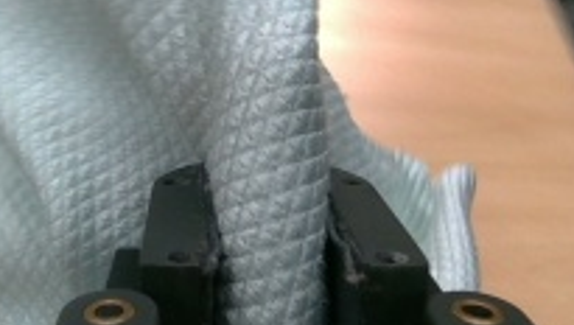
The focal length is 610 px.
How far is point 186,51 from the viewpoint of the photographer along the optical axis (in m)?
0.098

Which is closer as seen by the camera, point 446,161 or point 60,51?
point 60,51

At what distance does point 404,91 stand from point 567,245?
0.296 ft

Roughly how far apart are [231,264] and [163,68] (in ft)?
0.119

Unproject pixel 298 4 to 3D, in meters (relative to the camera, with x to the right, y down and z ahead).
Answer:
(0.001, -0.023, 0.090)

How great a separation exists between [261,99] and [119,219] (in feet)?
0.117

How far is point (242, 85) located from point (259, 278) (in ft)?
0.090

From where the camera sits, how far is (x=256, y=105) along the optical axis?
0.283 feet

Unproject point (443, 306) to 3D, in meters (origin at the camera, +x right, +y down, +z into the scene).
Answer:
(0.018, 0.017, 0.073)

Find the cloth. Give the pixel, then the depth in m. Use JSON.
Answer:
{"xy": [177, 29], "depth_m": 0.097}

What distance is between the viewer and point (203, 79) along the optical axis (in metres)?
0.097

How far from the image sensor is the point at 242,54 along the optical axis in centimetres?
8.9

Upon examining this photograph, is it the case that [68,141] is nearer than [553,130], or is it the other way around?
[68,141]

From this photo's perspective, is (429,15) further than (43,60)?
Yes

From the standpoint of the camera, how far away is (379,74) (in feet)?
0.924

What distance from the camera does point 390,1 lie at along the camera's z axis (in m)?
0.322

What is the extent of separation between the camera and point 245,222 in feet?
0.273

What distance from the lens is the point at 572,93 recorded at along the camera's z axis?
0.956 feet
